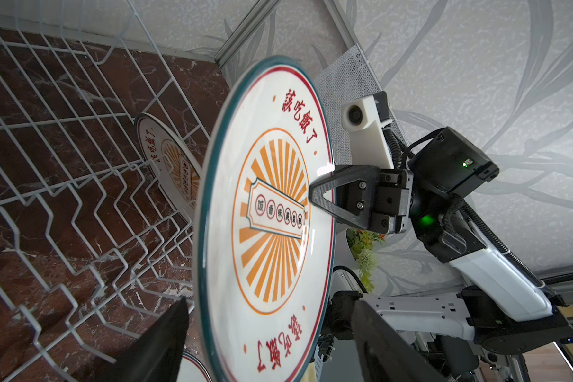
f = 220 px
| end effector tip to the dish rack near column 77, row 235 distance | 32 centimetres |
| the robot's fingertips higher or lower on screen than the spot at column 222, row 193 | lower |
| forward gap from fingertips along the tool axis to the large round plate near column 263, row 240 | 4 centimetres |
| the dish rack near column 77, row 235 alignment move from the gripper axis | left: 25 centimetres, then down: 9 centimetres |
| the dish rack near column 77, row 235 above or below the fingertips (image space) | above |
